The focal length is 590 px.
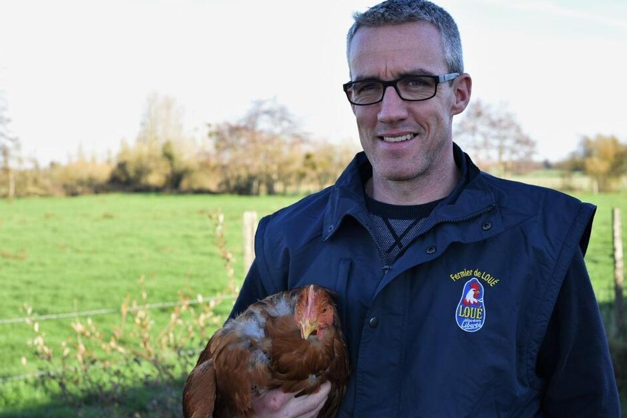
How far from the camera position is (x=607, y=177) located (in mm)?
33163

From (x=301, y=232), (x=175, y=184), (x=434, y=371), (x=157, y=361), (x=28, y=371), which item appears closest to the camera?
(x=434, y=371)

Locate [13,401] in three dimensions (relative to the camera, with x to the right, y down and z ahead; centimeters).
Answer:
(-374, 240, 734)

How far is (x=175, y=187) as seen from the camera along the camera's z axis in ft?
103

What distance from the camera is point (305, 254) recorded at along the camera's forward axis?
2.65 m

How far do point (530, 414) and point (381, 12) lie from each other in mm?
1788

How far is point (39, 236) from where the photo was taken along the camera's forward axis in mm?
19710

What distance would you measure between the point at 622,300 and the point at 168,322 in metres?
8.03

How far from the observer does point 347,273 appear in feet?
8.17

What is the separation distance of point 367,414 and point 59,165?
94.5 ft

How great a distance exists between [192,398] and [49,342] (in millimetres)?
8719

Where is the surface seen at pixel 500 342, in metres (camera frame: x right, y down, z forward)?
(0.72, 0.51, 2.24)

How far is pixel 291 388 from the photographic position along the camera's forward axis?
232 cm

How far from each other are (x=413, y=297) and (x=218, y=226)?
343cm

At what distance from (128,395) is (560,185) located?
2882 cm

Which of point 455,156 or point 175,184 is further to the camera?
point 175,184

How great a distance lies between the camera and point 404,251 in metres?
2.40

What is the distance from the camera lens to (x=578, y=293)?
7.69 ft

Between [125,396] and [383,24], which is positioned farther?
[125,396]

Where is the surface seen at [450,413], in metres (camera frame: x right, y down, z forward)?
(0.52, 0.77, 2.20)

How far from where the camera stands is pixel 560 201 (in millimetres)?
2418

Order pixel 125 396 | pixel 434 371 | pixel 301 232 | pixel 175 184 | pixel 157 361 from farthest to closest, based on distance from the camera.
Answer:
1. pixel 175 184
2. pixel 125 396
3. pixel 157 361
4. pixel 301 232
5. pixel 434 371

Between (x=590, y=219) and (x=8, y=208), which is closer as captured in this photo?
(x=590, y=219)
